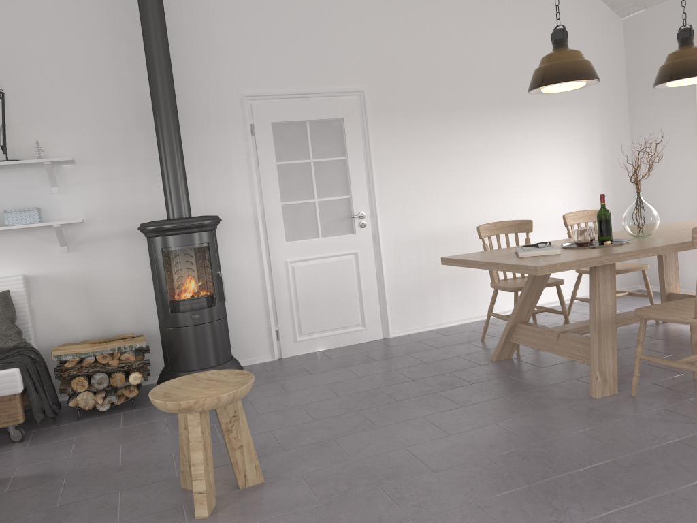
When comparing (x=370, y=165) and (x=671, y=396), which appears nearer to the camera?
(x=671, y=396)

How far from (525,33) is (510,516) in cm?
454

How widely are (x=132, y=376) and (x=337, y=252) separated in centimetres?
187

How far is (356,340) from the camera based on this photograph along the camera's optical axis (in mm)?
5026

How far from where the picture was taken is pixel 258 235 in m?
4.69

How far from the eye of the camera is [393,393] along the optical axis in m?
3.64

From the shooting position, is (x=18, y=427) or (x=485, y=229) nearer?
(x=18, y=427)

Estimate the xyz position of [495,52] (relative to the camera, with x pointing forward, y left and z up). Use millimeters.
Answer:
(5333, -1296, 1843)

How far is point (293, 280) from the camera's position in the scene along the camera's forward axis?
4.82 meters

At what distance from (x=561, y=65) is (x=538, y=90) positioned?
0.26 metres

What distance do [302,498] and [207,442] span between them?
0.44m

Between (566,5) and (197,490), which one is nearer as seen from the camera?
(197,490)

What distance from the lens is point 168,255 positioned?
12.9ft

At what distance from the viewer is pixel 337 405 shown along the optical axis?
3528 millimetres

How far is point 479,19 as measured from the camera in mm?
5264

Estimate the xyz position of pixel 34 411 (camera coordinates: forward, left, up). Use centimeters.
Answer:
(355, 185, -88)

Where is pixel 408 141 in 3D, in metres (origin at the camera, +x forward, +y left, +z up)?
(5.09, -0.50, 1.01)

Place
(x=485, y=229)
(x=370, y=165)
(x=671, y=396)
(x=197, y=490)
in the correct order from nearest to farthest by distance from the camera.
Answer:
(x=197, y=490), (x=671, y=396), (x=485, y=229), (x=370, y=165)

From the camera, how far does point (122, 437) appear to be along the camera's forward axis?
3.38m

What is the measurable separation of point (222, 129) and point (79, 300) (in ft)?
5.32

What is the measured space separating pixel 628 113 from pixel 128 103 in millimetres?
4584

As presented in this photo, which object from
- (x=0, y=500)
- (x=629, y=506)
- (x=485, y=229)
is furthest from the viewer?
(x=485, y=229)

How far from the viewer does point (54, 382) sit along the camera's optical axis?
425cm
